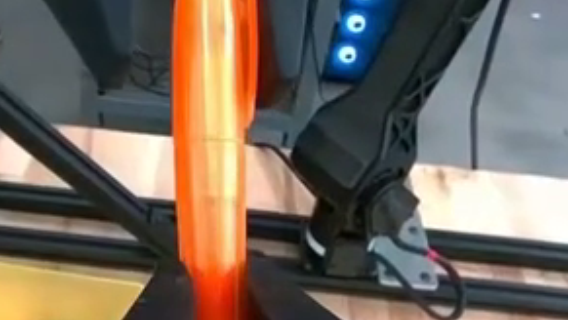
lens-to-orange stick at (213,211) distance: 10.0 cm
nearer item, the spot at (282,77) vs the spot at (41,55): The spot at (282,77)
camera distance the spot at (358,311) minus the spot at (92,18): 45.8 cm
